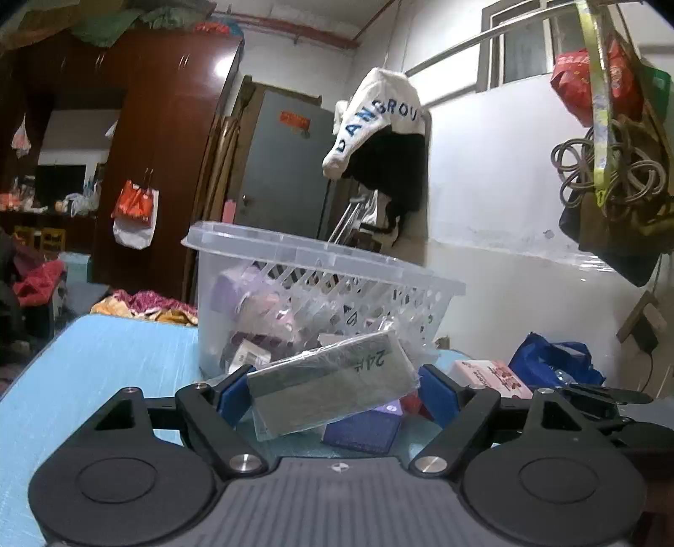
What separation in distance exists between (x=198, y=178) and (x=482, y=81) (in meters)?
1.952

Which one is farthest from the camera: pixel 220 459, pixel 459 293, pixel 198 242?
pixel 459 293

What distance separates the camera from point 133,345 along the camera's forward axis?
27.4 cm

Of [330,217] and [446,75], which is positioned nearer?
[446,75]

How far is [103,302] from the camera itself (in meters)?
0.978

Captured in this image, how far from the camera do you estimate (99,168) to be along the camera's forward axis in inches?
82.81

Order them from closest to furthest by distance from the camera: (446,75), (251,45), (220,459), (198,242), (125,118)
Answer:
1. (220,459)
2. (198,242)
3. (446,75)
4. (125,118)
5. (251,45)

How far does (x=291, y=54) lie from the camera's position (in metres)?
2.434

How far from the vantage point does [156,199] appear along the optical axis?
1.938 meters

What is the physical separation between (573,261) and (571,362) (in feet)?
0.902

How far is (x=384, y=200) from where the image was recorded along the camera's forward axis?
141.5 cm

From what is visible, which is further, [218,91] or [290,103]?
[290,103]

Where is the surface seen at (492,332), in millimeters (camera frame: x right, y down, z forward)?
(511, 110, 942)

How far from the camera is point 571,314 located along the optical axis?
0.675 meters

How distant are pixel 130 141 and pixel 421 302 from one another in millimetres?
2487

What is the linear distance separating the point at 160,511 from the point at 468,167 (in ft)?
4.391

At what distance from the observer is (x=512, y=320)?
2.852ft

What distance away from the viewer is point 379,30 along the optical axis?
200.2cm

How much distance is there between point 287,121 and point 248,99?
1.634ft

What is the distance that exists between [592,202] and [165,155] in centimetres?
244.8

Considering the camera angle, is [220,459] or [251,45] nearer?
[220,459]

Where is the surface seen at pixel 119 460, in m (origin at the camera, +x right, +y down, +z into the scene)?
(-0.046, 0.034, 0.048)

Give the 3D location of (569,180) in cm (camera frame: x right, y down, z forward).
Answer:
(50.0, -25.5, 50.4)
